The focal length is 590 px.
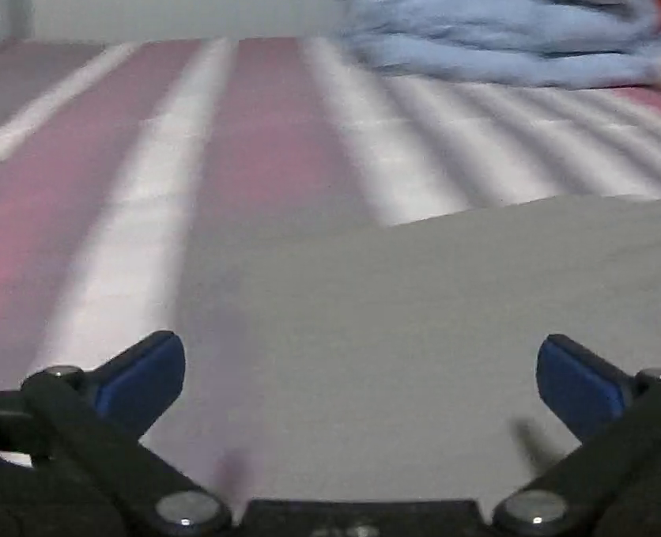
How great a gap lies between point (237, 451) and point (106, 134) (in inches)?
17.38

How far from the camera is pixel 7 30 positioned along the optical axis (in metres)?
1.382

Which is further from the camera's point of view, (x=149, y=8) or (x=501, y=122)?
(x=149, y=8)

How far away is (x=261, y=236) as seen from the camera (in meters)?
0.379

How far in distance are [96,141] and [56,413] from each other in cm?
52.2

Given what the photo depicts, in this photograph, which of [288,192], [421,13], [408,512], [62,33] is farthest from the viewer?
[62,33]

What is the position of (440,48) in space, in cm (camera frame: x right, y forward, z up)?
(16.4, 83.0, 32.7)

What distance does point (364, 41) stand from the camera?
85.0 centimetres

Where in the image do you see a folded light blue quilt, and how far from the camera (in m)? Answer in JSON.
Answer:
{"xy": [505, 12], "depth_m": 0.827}

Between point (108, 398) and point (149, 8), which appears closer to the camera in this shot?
point (108, 398)

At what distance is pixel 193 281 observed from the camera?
1.083 feet

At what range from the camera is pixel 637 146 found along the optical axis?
1.882 feet

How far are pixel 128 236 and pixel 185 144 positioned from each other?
183 millimetres

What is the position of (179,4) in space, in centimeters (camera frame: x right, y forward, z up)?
(-44.5, 154.0, 74.7)

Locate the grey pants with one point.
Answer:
(458, 296)

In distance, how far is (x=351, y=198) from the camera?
1.426 ft

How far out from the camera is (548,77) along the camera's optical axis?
33.46 inches

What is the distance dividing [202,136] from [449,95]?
0.352m

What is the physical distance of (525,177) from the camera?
489mm
